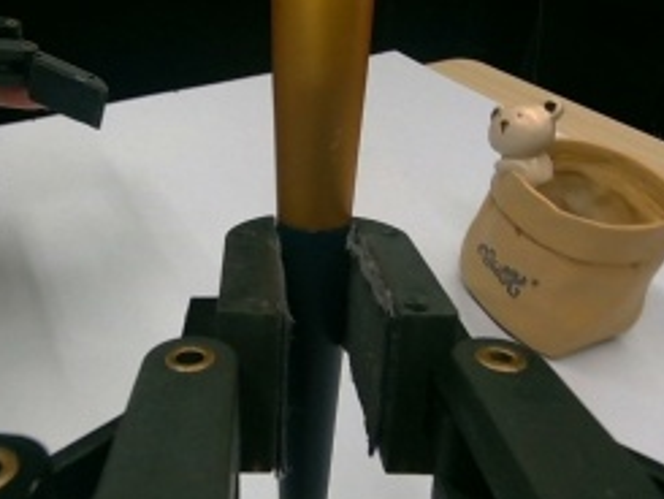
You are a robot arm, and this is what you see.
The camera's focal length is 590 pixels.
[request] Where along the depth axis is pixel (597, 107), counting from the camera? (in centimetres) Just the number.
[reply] 152.9
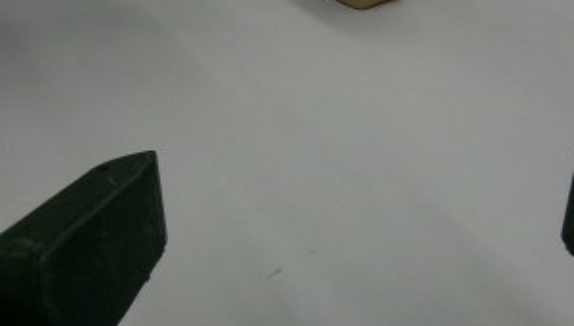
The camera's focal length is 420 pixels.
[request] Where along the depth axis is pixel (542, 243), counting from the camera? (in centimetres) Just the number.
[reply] 17.9
